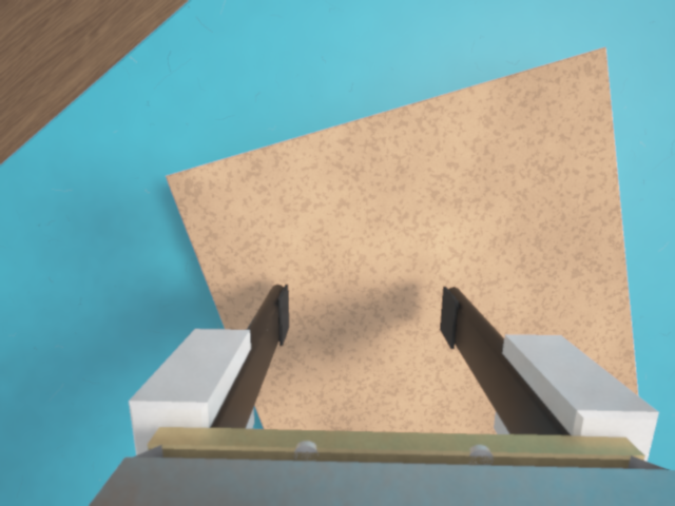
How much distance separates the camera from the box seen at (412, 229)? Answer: 188 mm.
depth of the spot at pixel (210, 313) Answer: 243 mm.
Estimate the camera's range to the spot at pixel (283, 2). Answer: 202 mm.
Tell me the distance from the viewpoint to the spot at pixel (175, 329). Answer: 245 mm.
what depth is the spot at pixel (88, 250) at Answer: 230 mm.
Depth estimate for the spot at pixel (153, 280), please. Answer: 236 mm.
